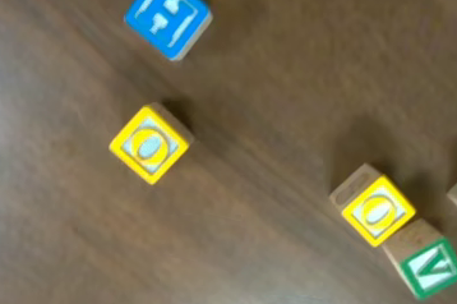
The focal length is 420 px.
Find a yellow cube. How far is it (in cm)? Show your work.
Pixel: (375, 208)
Opposite edges: (349, 179), (395, 230)
Size in the image = sqrt((395 - 349)**2 + (230 - 179)**2) = 69 px
Actual size ~ 3.9 cm
Depth = focal length * actual size / size in the image = 420 * 3.9 / 69 = 23.7 cm
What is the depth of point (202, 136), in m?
0.243
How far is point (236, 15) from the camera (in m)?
0.223
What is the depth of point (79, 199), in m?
0.255
